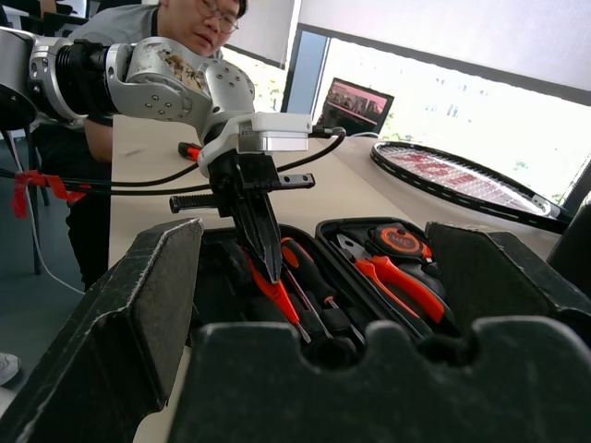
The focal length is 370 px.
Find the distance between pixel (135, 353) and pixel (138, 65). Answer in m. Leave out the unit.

0.294

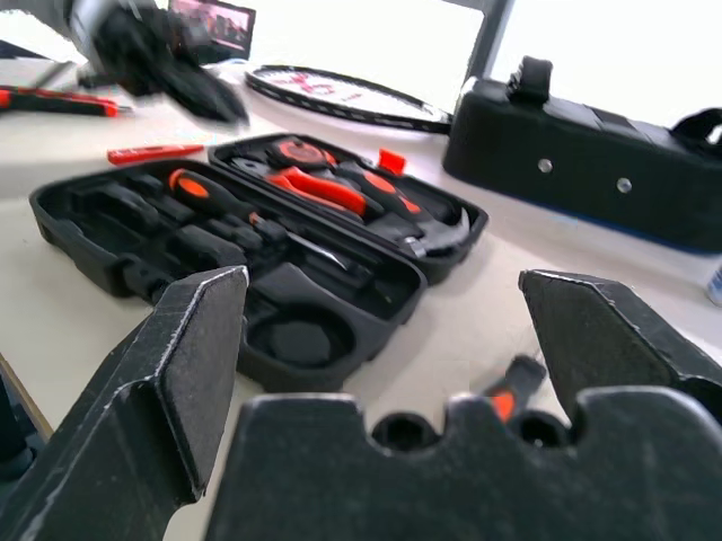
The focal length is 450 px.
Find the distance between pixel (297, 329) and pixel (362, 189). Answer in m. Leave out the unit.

0.191

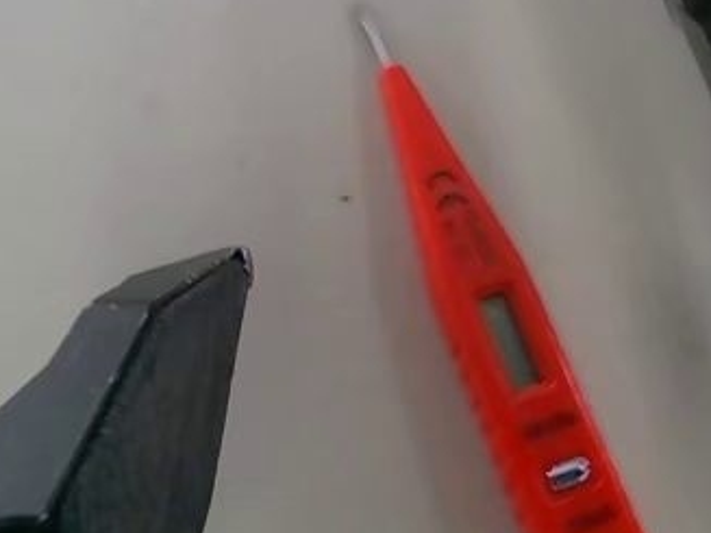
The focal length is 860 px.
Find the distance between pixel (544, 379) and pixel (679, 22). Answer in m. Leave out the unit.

0.098

